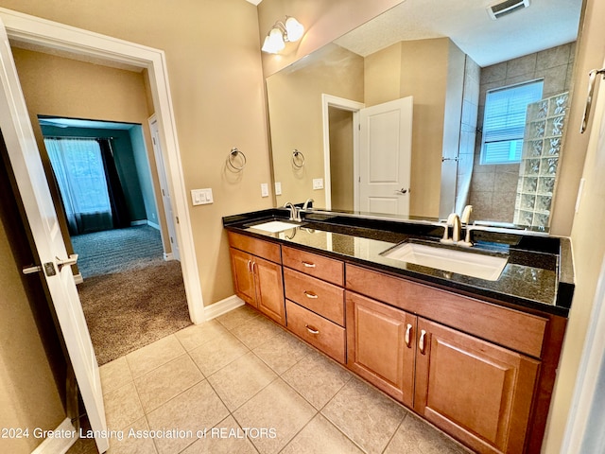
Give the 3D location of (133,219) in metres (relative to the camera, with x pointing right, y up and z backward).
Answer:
(-4.63, 0.19, -6.82)

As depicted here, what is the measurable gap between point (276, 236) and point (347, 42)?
142 cm

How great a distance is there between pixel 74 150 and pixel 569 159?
7943mm

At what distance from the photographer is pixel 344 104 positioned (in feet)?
6.26

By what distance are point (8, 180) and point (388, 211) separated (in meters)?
2.10

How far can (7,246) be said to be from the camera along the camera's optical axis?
1.11 meters

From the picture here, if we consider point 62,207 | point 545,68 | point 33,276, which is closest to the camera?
point 545,68

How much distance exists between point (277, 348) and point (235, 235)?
97 cm

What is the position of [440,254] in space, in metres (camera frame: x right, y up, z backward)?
(0.75, -0.15, -1.36)

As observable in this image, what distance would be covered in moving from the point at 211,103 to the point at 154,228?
5.33 metres

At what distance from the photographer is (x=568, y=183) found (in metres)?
1.05

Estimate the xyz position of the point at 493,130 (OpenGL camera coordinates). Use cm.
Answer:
(94, 48, -123)

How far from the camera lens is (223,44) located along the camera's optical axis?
2059 mm

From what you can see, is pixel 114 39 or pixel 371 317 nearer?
pixel 371 317

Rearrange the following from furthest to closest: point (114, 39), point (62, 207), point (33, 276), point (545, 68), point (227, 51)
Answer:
point (62, 207), point (227, 51), point (114, 39), point (33, 276), point (545, 68)

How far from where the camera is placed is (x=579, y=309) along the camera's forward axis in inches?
22.4

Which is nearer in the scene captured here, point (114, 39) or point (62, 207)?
point (114, 39)

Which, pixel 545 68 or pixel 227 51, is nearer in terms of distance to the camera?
pixel 545 68

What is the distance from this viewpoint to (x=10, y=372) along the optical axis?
105 centimetres

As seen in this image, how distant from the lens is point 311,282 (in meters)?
1.55

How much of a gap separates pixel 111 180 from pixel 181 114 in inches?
228

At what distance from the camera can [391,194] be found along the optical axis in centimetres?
175

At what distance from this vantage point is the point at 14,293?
1121 millimetres
